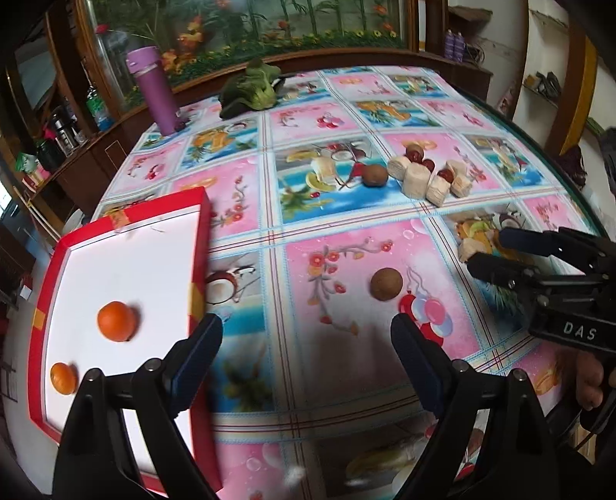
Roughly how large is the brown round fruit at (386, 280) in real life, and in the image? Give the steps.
True size ≈ 2.1 cm
Endpoints: (386, 267), (386, 300)
Size in the image = 300 − 267 = 33 px
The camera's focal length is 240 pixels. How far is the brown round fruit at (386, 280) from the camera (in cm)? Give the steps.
Depth = focal length × true size / size in the image = 240 × 2.1 / 33 = 15.3 cm
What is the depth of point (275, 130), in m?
0.307
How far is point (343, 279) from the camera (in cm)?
16.5
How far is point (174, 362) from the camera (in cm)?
7.0
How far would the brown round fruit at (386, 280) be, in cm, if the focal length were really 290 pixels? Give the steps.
Depth = focal length × true size / size in the image = 290 × 2.1 / 33 = 18.5 cm
